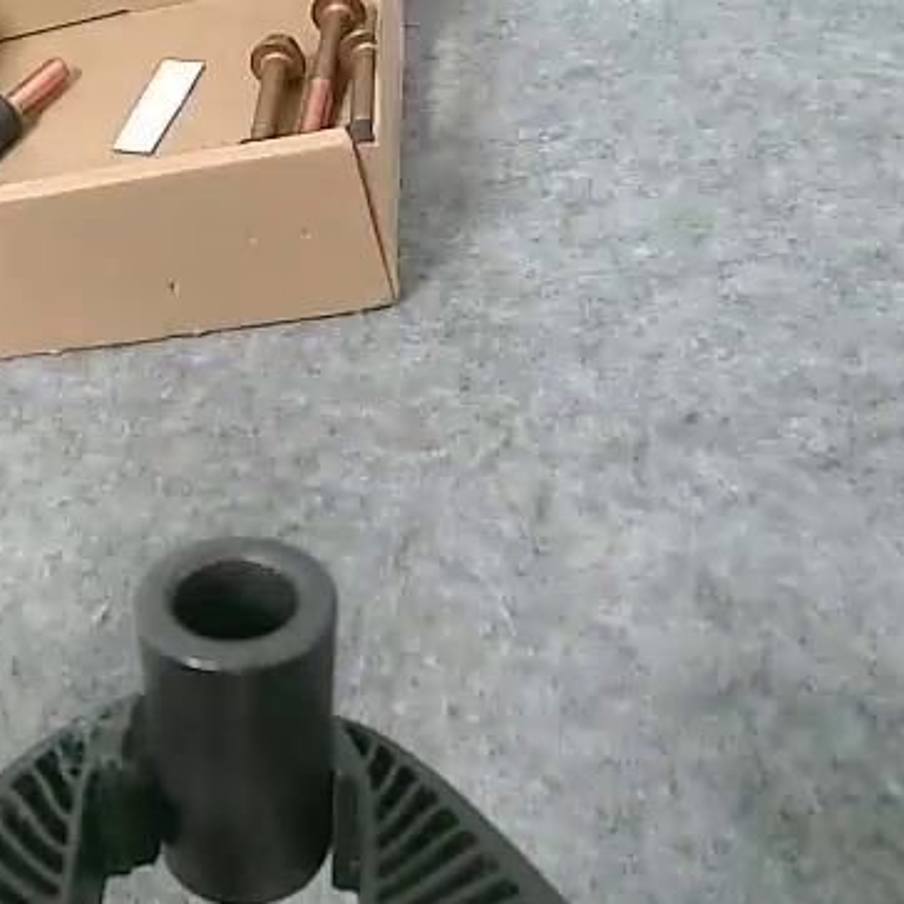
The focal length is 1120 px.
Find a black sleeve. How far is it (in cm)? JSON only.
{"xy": [237, 706], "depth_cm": 11.2}
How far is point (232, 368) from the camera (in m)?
0.360
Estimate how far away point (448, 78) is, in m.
0.406
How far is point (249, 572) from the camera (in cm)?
12.3
